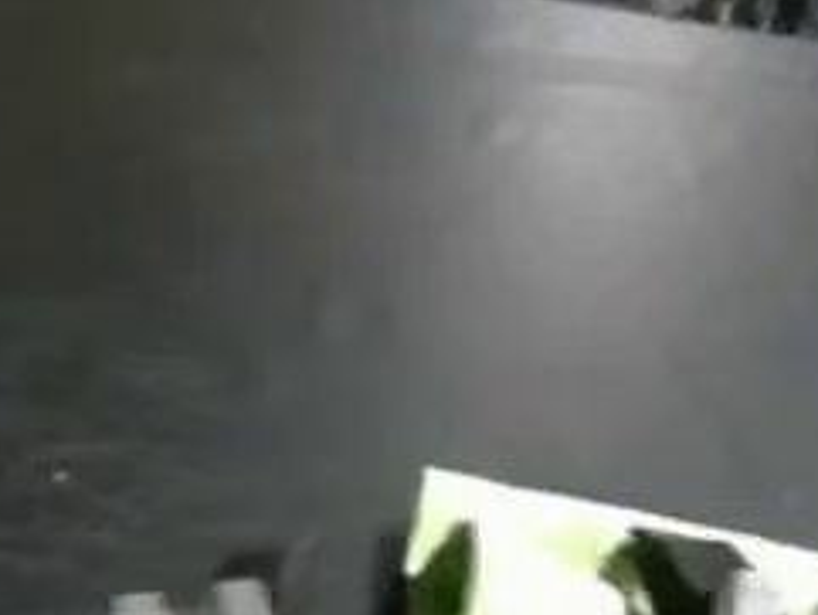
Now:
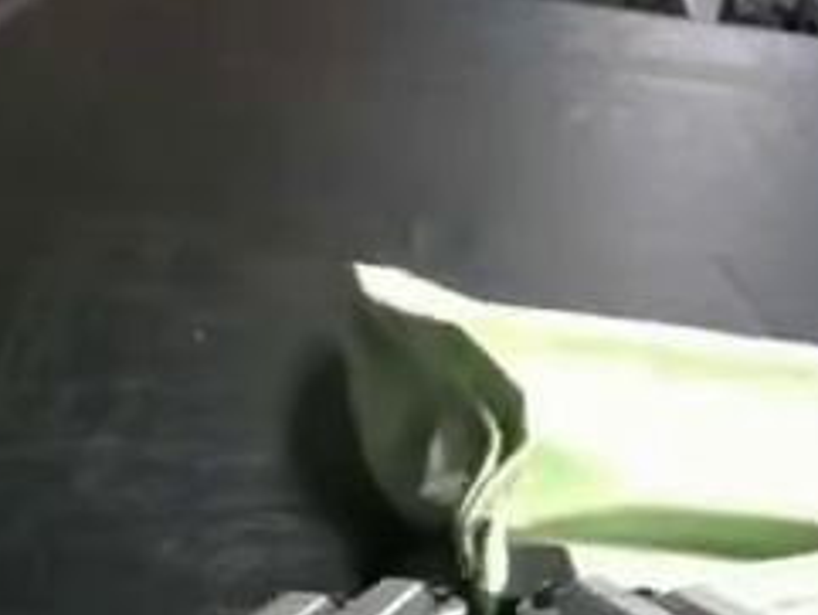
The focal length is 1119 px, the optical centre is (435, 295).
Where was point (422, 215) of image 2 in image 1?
[328, 289]
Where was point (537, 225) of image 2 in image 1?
[465, 293]
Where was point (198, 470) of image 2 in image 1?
out of view
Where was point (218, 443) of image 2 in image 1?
out of view
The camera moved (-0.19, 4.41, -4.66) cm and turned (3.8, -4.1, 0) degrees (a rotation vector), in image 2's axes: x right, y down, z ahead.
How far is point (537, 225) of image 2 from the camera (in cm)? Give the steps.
Match in image 1: (465, 293)
Lens distortion: small
Corrected for the turn = (465, 293) rotated by (-3.8, 4.1, 0) degrees = (546, 368)
Disparity in y = 368 − 225 = 143 px
Pixels from centre = 368 − 295 = 73 px
Depth = (focal length × move down − pixels from centre × move ahead) ÷ disparity = (1119 × 4.41 − 73 × (-4.66)) ÷ 143 = (4934.79 − (-340.18)) ÷ 143 = 5274.97 ÷ 143 = 36.9 cm
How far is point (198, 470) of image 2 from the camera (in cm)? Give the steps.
Match in image 1: out of view, so can't triangulate
Depth by eye ≈ 24.7 cm
